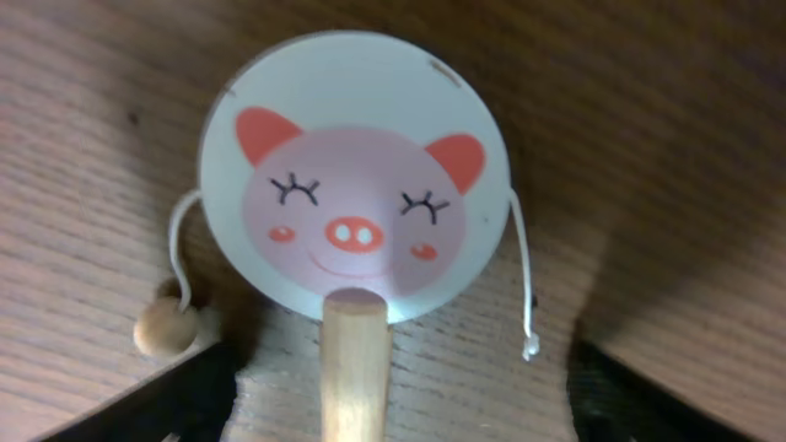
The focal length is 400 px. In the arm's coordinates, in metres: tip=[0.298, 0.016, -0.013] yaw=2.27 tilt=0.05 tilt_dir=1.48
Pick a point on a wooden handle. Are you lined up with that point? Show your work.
Wooden handle: at (356, 330)
Going straight down, the gripper lands at: (392, 362)
Error right in the picture: about -0.008 m
Error up in the picture: about 0.022 m
Picture right, in the arm's axes = (cos(yaw), sin(yaw)) = (cos(2.27), sin(2.27)) = (-0.644, 0.765)
Picture up, in the arm's axes = (-sin(yaw), cos(yaw)) = (-0.765, -0.644)
Move = error right * picture right + error up * picture up = -0.008 * (-0.644, 0.765) + 0.022 * (-0.765, -0.644) = (-0.012, -0.020) m
Target = tip + move = (0.298, 0.016) + (-0.012, -0.020) = (0.286, -0.004) m
Distance to move = sqrt((-0.012)^2 + (-0.020)^2) = 0.023 m
Lined up (within 0.02 m)? 0.023 >= 0.02, so no
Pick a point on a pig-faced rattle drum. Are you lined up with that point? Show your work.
Pig-faced rattle drum: at (356, 194)
Going straight down, the gripper lands at: (392, 362)
Error right in the picture: about -0.006 m
Error up in the picture: about 0.048 m
Picture right, in the arm's axes = (cos(yaw), sin(yaw)) = (cos(2.27), sin(2.27)) = (-0.644, 0.765)
Picture up, in the arm's axes = (-sin(yaw), cos(yaw)) = (-0.765, -0.644)
Move = error right * picture right + error up * picture up = -0.006 * (-0.644, 0.765) + 0.048 * (-0.765, -0.644) = (-0.033, -0.036) m
Target = tip + move = (0.298, 0.016) + (-0.033, -0.036) = (0.265, -0.020) m
Distance to move = sqrt((-0.033)^2 + (-0.036)^2) = 0.049 m
Lined up (within 0.02 m)? 0.049 >= 0.02, so no
